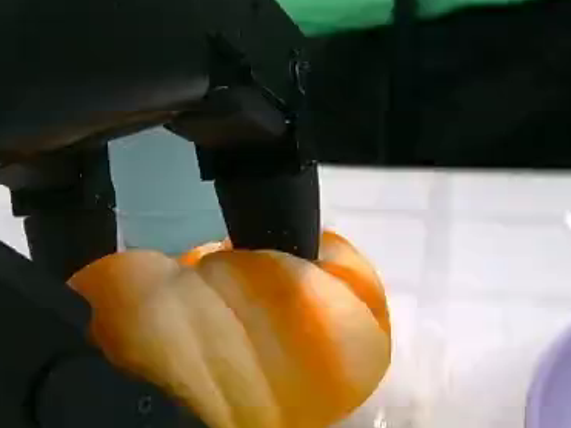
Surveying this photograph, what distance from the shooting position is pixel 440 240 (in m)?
0.322

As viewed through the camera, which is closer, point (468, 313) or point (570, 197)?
point (468, 313)

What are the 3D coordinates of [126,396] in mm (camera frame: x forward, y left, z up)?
(97, 26, -30)

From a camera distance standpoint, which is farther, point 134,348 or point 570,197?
point 570,197

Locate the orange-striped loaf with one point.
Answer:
(234, 336)

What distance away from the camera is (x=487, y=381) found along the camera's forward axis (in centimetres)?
20.7

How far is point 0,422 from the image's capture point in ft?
0.267

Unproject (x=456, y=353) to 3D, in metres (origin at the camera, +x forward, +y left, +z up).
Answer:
(0.223, -0.061, -0.051)

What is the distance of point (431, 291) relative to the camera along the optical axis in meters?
0.268

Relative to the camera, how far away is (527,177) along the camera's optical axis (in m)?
0.413

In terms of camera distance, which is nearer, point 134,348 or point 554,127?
point 134,348

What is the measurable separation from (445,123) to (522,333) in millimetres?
519

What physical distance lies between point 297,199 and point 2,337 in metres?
0.077

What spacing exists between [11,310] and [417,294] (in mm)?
209

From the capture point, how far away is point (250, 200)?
0.467ft

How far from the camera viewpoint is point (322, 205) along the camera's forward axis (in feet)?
1.248

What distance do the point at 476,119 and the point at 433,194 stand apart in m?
0.358

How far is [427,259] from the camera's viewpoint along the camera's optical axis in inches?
11.80
